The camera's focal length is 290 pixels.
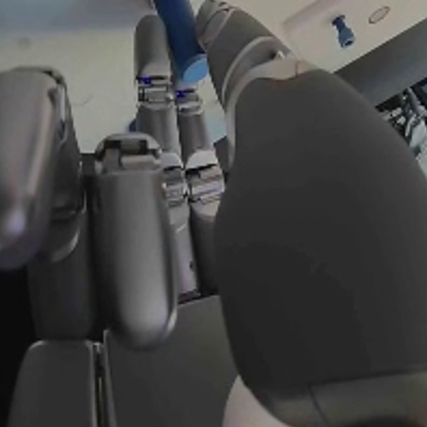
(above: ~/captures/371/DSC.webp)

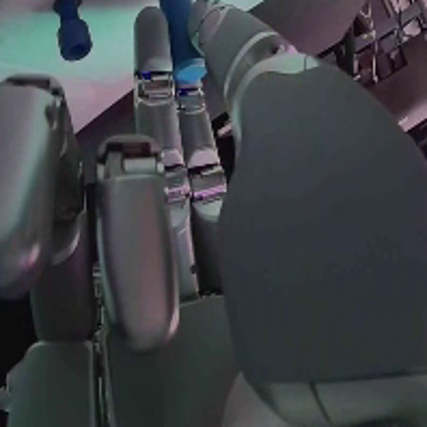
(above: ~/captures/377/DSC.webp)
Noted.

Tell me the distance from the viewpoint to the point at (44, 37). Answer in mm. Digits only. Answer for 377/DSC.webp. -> 111
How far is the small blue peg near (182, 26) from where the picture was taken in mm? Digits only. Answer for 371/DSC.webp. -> 115
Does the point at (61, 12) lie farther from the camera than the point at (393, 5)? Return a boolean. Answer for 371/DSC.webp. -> false
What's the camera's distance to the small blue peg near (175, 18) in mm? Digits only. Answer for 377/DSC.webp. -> 118
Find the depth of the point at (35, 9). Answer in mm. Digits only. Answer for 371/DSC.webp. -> 112
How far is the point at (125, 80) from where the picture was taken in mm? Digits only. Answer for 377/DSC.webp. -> 212
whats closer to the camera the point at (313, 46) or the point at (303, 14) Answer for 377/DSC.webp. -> point at (303, 14)
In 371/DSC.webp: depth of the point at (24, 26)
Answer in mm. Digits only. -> 119
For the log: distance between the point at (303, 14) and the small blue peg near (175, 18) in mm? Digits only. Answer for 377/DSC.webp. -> 230
